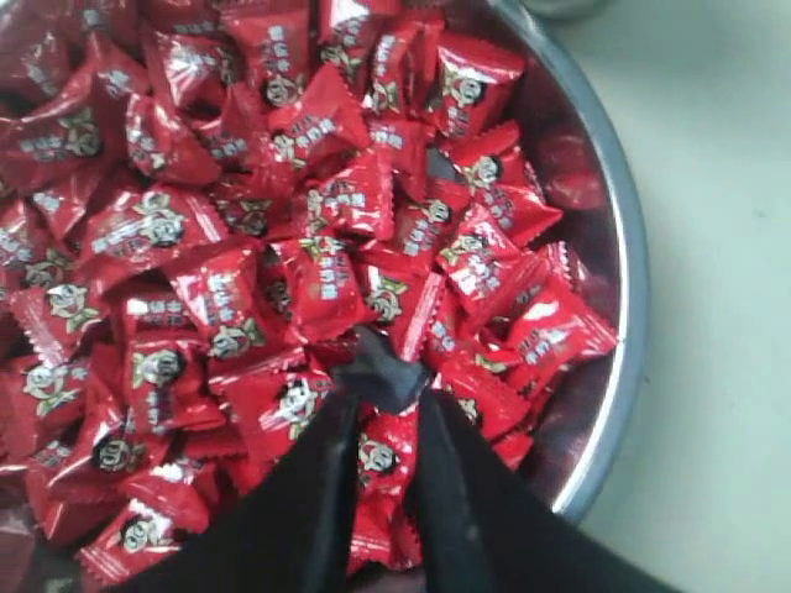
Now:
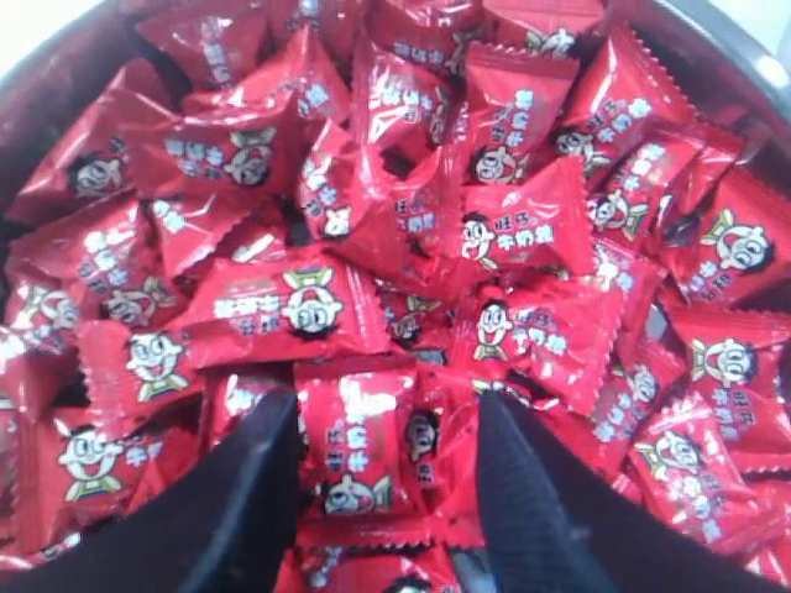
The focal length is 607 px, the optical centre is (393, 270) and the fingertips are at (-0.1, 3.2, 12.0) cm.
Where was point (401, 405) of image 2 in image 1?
[247, 268]
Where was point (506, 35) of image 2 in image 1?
out of view
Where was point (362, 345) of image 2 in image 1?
[207, 238]
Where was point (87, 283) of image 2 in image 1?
[4, 266]
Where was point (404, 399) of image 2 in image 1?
[248, 264]
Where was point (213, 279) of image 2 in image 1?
[88, 230]
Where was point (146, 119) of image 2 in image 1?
out of view
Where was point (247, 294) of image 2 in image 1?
[111, 229]
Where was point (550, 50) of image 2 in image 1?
out of view
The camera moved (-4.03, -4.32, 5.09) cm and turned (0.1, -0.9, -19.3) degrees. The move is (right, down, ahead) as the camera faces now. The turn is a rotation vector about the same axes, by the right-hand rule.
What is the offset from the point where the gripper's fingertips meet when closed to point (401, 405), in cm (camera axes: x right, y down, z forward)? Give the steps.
In image 1: (247, 268)
Lens distortion: small
With the camera's turn undone = (247, 268) rotated by (-0.1, 0.9, 19.3) degrees = (266, 223)
Parallax in y = 223 - 405 = -182 px
Pixels from centre = 223 - 270 = -47 px
Depth = (focal length * move down - pixels from centre * move ahead) / parallax = (607 * (-4.32) - (-47) * 5.09) / (-182) = (-2622.24 - (-239.23)) / (-182) = -2383.01 / (-182) = 13.1 cm
Right of the camera = (x - centre x) * depth / focal length = (401 - 393) * 13.1 / 607 = 0.2 cm
Down from the camera = (y - centre y) * depth / focal length = (405 - 270) * 13.1 / 607 = 2.9 cm
Offset = (right, down, depth) - fingertips = (0.2, 2.9, 13.1) - (-0.1, 3.2, 12.0) = (0.3, -0.3, 1.1) cm
Between the fingers? maybe
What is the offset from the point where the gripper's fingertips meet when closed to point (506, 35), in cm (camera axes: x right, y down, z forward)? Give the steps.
In image 1: out of view, so can't triangulate
Depth: about 15.0 cm
Right of the camera = (x - centre x) * depth / focal length = (506 - 393) * 15.0 / 607 = 2.8 cm
Down from the camera = (y - centre y) * depth / focal length = (35 - 270) * 15.0 / 607 = -5.8 cm
Offset = (right, down, depth) - fingertips = (2.8, -5.8, 15.0) - (-0.1, 3.2, 12.0) = (2.9, -9.0, 3.0) cm
Between the fingers? no
